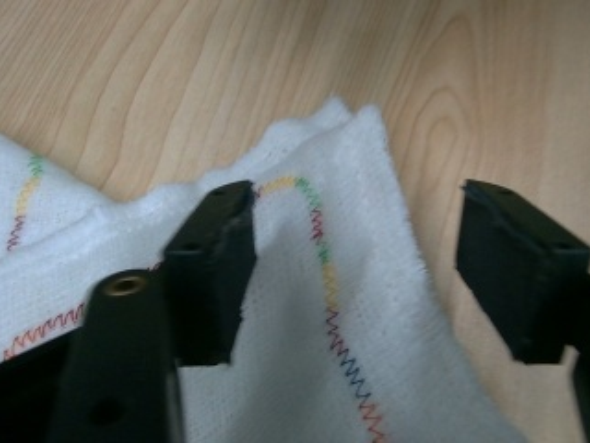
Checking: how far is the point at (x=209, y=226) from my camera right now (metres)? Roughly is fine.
~0.08 metres.
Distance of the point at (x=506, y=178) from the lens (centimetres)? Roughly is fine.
~13 centimetres.
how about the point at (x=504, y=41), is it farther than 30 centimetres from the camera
No.
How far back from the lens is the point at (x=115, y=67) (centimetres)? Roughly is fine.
~17 centimetres.
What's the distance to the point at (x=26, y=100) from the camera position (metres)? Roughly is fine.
~0.17 metres.
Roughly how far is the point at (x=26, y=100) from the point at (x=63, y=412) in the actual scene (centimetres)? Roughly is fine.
~16 centimetres.
